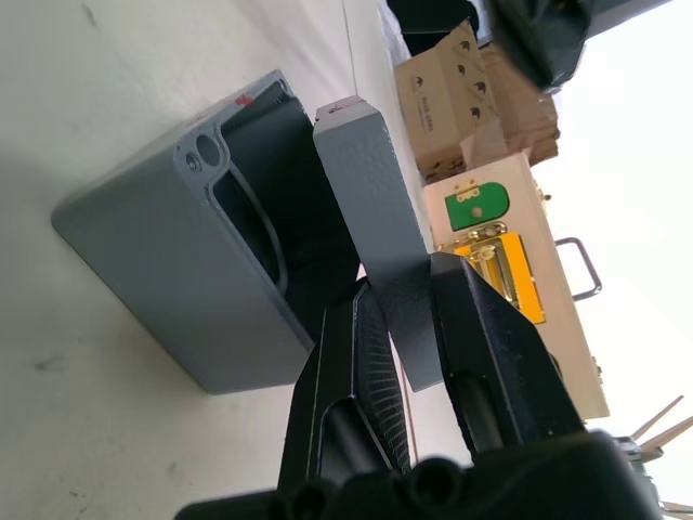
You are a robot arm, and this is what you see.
depth from camera for the spot at pixel (54, 352)
Answer in millimetres.
Answer: 82
Where along the depth axis is the spot at pixel (35, 485), counting from the camera? Answer in millimetres.
Answer: 75
the depth at the spot at pixel (403, 348)? Answer in millimetres.
Answer: 102
Which is the far one, the spot at pixel (439, 336) or the spot at pixel (226, 291)?
Answer: spot at pixel (226, 291)
